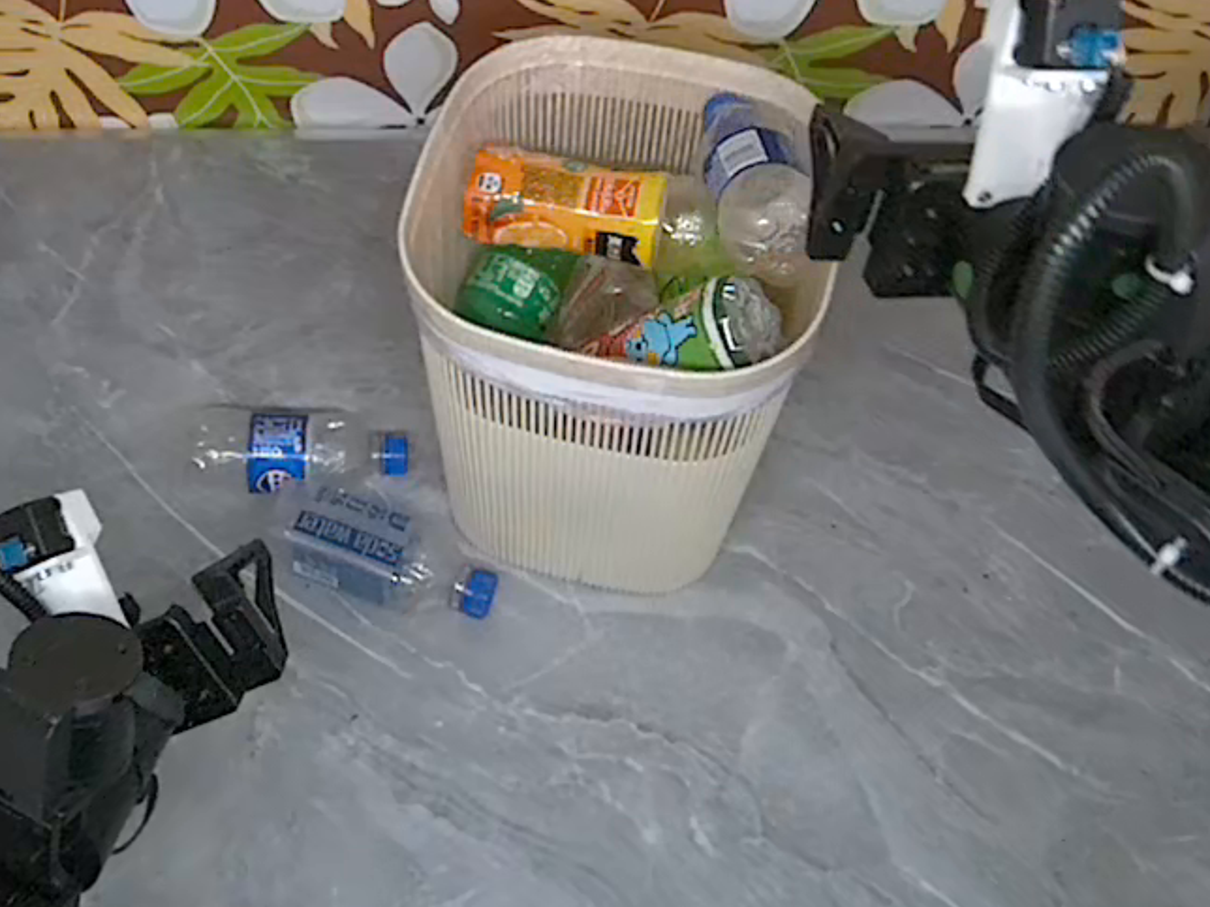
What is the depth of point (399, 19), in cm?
117.3
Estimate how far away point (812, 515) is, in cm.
99.7
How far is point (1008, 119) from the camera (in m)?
0.562
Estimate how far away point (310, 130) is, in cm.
126.6
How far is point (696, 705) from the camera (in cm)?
90.8
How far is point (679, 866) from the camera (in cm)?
84.5
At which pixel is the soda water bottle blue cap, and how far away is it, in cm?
(357, 543), 92.0 cm
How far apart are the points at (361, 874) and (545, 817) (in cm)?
11.9
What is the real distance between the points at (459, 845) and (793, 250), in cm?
42.3
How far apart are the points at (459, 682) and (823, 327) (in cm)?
36.5
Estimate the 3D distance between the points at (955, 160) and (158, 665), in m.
0.454
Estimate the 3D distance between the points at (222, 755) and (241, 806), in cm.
3.4
